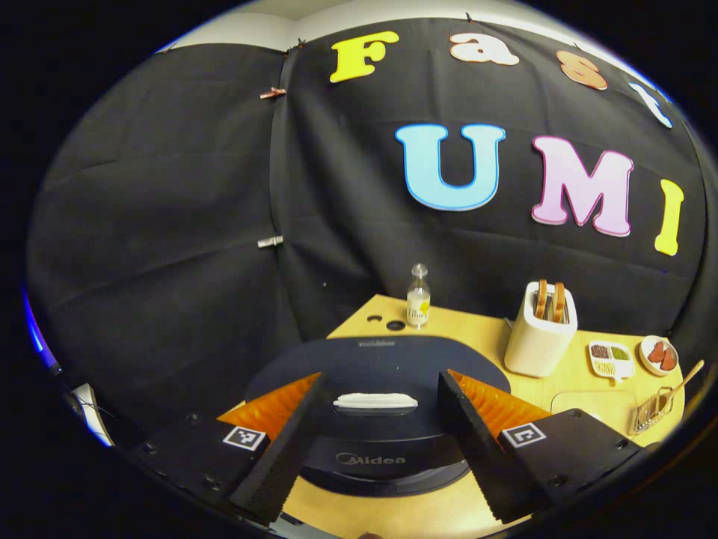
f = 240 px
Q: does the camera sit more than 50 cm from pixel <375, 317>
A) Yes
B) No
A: A)
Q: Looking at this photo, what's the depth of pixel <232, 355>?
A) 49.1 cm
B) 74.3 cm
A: B)
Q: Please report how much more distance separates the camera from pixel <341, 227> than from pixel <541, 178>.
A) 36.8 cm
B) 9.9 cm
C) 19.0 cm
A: A)
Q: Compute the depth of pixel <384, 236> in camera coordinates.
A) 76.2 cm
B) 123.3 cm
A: A)
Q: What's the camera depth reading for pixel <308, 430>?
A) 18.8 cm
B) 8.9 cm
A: B)
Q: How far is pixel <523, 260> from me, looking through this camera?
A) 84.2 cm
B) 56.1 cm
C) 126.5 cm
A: B)
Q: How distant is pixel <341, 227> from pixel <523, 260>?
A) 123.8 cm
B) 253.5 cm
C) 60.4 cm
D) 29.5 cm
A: C)
